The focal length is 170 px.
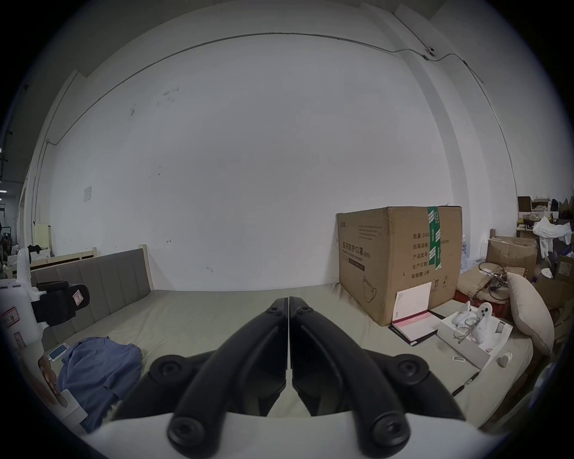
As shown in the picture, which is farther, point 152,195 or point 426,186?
point 426,186

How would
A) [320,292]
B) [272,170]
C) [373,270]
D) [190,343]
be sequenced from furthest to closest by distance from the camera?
[272,170]
[320,292]
[373,270]
[190,343]

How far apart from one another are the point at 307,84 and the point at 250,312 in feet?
5.774

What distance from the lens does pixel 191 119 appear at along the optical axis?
107.7cm

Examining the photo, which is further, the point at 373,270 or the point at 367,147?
the point at 367,147

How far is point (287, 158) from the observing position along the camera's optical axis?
1136 millimetres

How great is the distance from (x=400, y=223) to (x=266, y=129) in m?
1.088

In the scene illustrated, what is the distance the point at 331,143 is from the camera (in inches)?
45.05

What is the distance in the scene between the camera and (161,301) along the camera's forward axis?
0.876 metres

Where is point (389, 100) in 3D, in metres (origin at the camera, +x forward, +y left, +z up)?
(1.130, -1.004, 1.258)

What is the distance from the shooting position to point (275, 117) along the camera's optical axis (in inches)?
44.08

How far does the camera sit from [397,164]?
1.171 meters

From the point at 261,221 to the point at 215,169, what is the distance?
51.5cm

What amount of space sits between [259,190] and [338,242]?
661 millimetres

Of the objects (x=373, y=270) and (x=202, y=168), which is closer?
(x=373, y=270)

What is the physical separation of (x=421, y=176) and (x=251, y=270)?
1662mm

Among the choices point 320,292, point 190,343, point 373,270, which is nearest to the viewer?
point 190,343

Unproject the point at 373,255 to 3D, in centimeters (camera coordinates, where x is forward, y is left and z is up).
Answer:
(68.4, -38.2, -11.6)

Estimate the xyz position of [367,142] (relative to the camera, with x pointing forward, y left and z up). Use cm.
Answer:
(115.3, -65.0, 70.1)

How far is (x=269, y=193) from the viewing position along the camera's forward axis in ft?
3.732

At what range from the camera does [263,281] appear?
1.148 metres

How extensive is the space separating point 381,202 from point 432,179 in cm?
72.0

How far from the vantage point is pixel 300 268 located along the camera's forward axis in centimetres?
116.3
